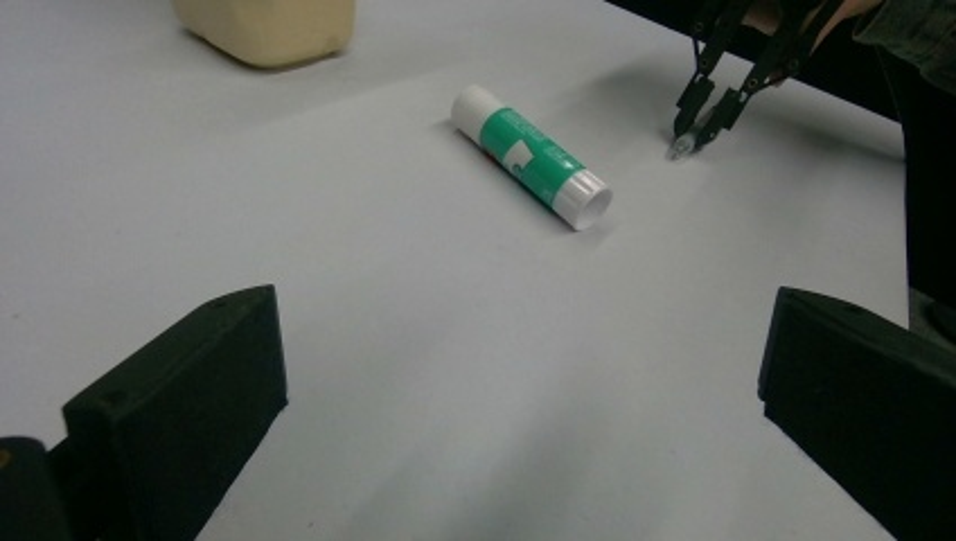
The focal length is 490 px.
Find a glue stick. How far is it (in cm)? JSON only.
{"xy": [576, 194], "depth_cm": 22.0}
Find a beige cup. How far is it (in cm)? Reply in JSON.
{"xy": [273, 32], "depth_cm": 25.6}
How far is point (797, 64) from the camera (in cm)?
29.6
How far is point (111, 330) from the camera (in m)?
0.15
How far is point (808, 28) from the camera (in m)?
0.29
